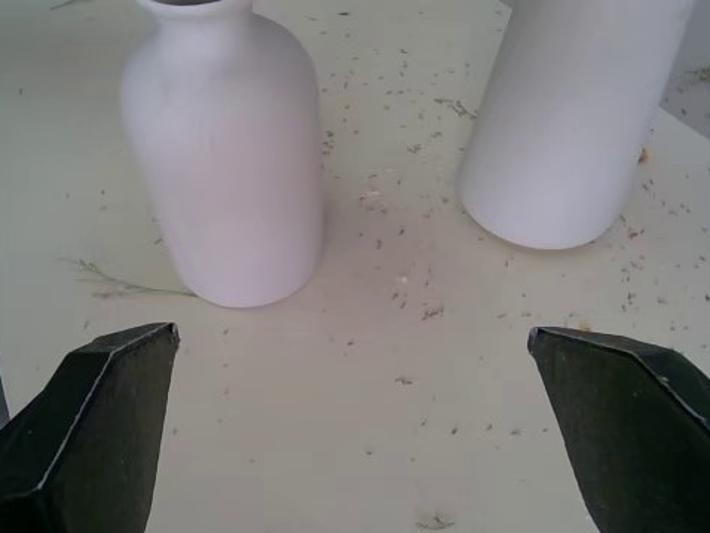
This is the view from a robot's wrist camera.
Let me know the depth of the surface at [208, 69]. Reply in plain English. In this image, the depth of the surface at [208, 69] is roughly 19.6 cm.
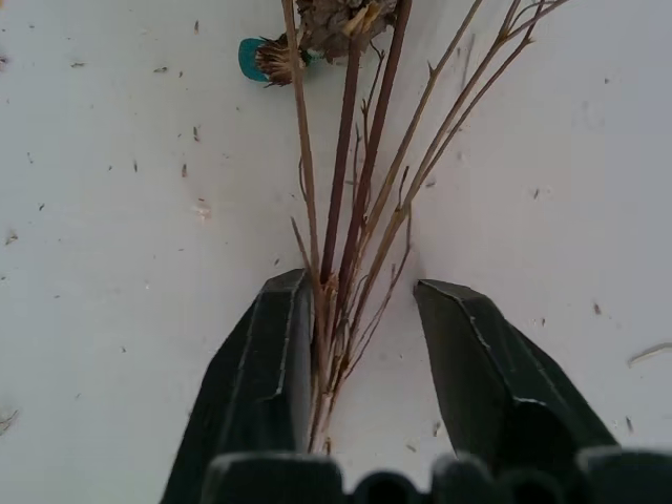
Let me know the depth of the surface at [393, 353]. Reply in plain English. In this image, the depth of the surface at [393, 353] is roughly 10.7 cm.
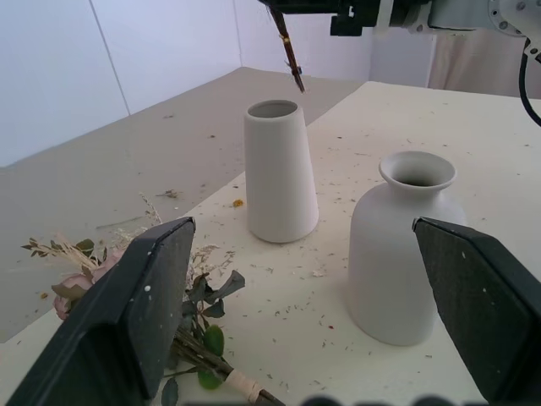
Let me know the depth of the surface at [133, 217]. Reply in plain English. In this image, the depth of the surface at [133, 217] is roughly 41.6 cm.
